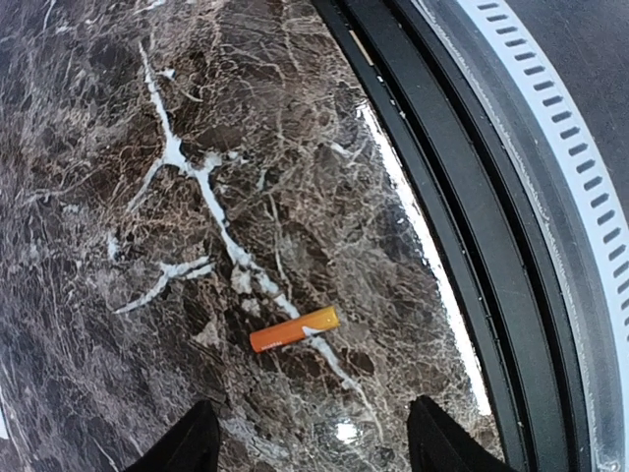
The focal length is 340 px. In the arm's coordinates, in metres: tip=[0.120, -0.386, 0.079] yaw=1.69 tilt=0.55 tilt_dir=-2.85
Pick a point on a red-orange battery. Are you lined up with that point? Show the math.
Red-orange battery: at (293, 329)
Where the gripper would land: (327, 363)
Gap right in the image ~ -0.015 m
Gap up in the image ~ 0.019 m
Image right, in the arm's axes = (cos(yaw), sin(yaw)) = (cos(1.69), sin(1.69)) = (-0.119, 0.993)
Image up, in the arm's axes = (-sin(yaw), cos(yaw)) = (-0.993, -0.119)
Move = gap right * image right + gap up * image up = -0.015 * (-0.119, 0.993) + 0.019 * (-0.993, -0.119) = (-0.017, -0.017) m
New position = tip + move = (0.120, -0.386) + (-0.017, -0.017) = (0.103, -0.403) m
Distance to move = sqrt((-0.017)**2 + (-0.017)**2) = 0.024 m
Lined up (within 0.02 m)? 0.024 >= 0.02, so no
